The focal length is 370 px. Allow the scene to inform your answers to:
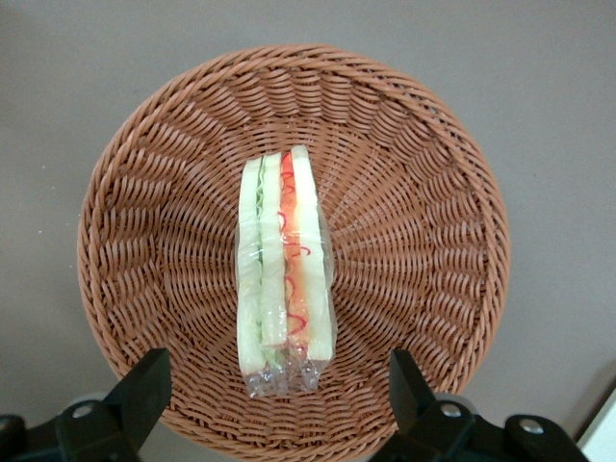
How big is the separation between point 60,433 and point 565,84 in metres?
0.36

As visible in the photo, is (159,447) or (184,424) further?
(159,447)

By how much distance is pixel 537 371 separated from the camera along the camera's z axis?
321 mm

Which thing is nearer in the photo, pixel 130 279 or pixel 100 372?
pixel 130 279

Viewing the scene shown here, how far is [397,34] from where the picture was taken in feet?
0.92

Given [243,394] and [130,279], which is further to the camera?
[243,394]

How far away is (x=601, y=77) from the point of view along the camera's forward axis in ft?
0.94

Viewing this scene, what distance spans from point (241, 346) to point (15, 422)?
95 mm

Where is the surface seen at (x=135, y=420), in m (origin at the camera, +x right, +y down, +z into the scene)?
(-0.056, 0.059, 0.118)

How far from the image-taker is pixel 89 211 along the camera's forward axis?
0.816 feet

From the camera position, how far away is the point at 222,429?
0.905ft

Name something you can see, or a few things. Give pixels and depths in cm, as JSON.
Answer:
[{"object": "sandwich", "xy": [285, 265], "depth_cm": 20.5}, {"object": "basket", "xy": [423, 173], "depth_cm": 27.3}]

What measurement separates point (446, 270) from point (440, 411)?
0.637 feet

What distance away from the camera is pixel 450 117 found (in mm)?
235

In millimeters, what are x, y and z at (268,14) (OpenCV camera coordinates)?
(-32, -167, 280)

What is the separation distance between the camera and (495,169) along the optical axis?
0.30 meters

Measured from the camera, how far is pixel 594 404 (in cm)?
32.5

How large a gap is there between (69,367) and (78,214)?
134 millimetres
